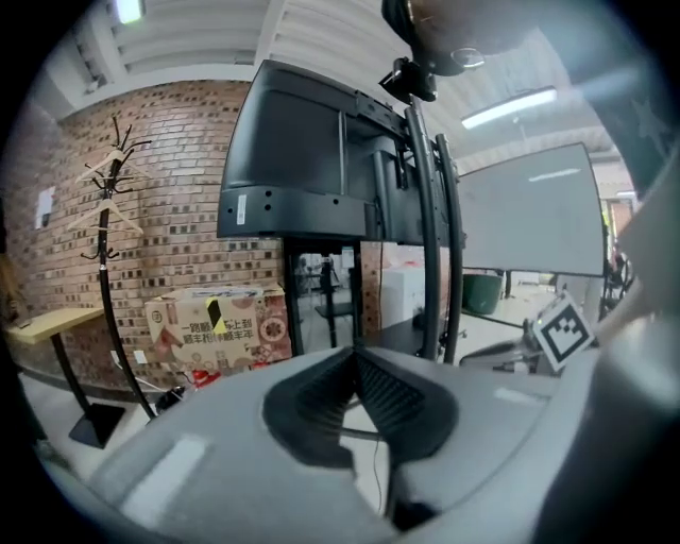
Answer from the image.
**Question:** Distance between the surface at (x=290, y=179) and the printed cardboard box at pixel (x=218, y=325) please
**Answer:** 56.0 cm

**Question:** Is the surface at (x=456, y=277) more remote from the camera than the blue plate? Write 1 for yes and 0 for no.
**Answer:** There isn't a blue plate in this view.

